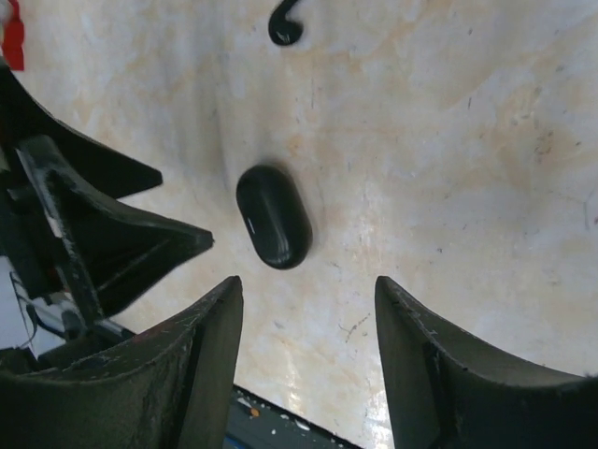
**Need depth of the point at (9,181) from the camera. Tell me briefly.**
Around 17.9 centimeters.

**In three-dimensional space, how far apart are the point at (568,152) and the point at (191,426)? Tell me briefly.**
It comes to 16.5 centimeters.

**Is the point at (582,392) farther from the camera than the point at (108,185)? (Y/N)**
N

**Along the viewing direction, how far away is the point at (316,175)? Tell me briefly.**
24.0 centimeters.

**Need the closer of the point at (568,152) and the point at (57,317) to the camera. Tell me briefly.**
The closer one is the point at (568,152).

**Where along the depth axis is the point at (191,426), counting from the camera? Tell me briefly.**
Estimated at 8.5 centimeters.

